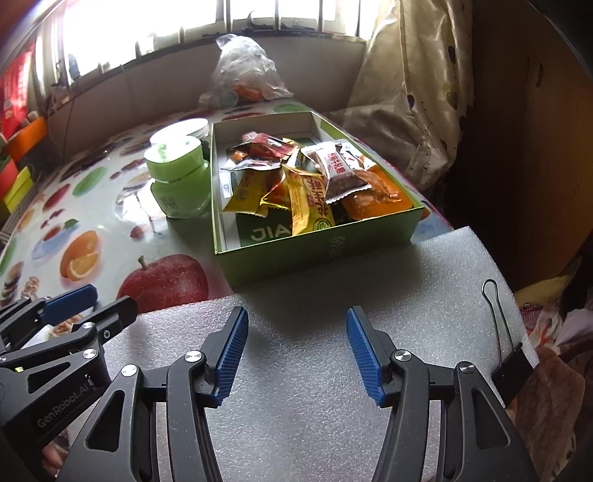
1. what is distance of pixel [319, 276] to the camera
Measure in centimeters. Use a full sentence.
Pixel [319, 276] has a depth from the camera of 14.8 cm.
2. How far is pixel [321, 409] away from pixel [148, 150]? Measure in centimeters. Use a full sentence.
The distance from pixel [321, 409] to pixel [148, 150] is 22.8 cm.
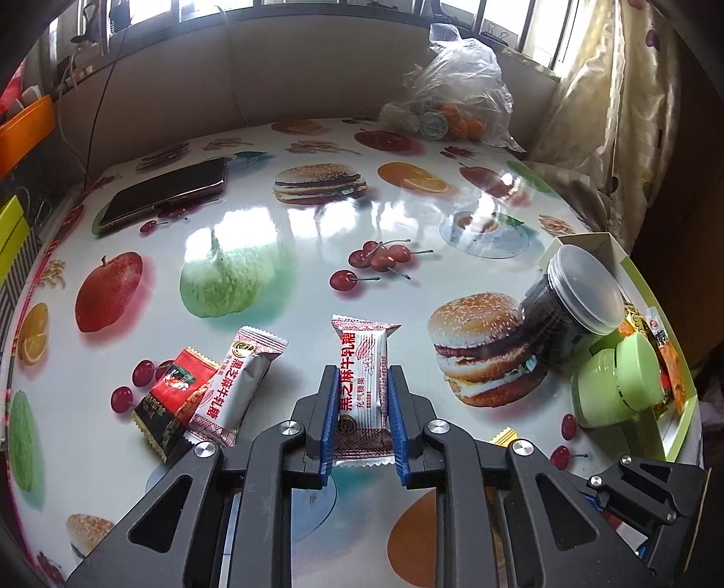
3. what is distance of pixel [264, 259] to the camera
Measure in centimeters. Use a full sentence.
Pixel [264, 259] has a depth from the camera of 19.4 cm.
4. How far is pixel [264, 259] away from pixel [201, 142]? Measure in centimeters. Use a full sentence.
The distance from pixel [264, 259] to pixel [201, 142] is 29.9 cm.
